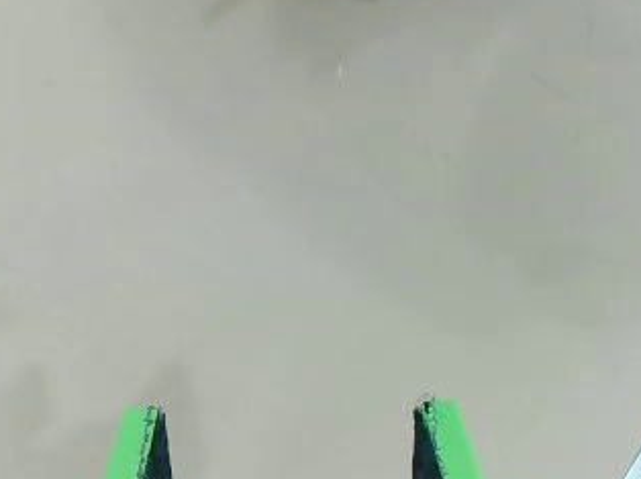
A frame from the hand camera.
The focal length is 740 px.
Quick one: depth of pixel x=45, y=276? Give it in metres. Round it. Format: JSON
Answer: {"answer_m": 0.28}
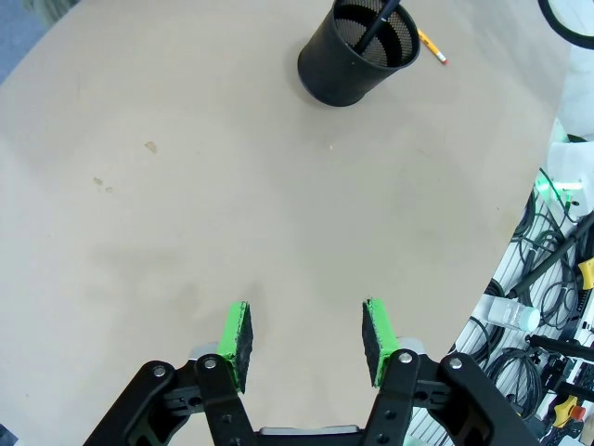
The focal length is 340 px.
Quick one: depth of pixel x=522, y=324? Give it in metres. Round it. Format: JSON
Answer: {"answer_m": 0.45}
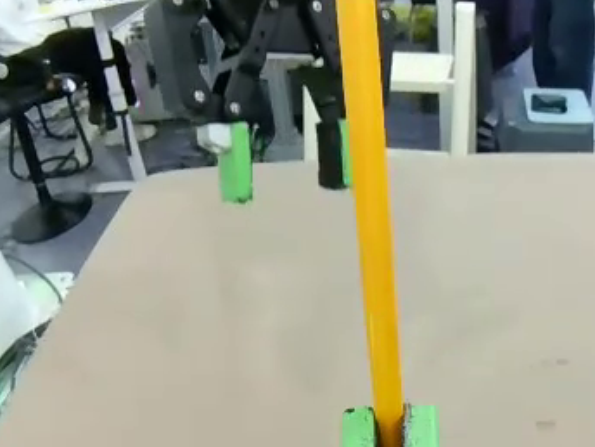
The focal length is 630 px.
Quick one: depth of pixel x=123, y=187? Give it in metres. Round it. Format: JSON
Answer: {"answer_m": 2.49}
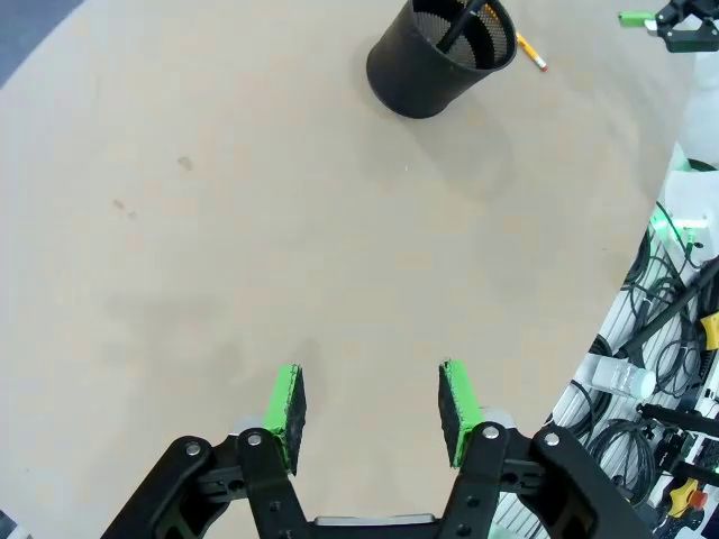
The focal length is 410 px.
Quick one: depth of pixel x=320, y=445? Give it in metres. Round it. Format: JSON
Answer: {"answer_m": 0.30}
